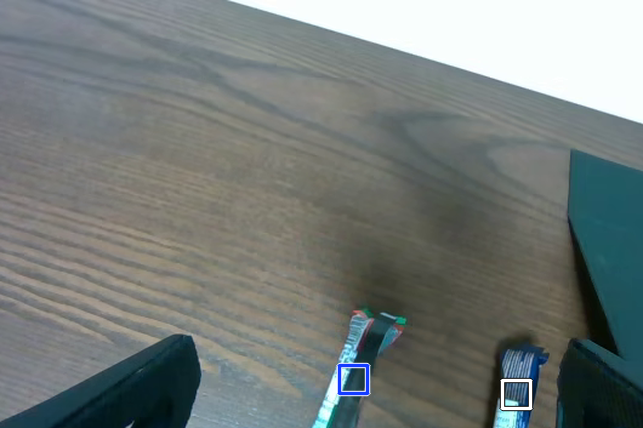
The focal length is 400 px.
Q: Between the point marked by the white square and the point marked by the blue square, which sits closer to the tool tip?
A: It's the point marked by the blue square.
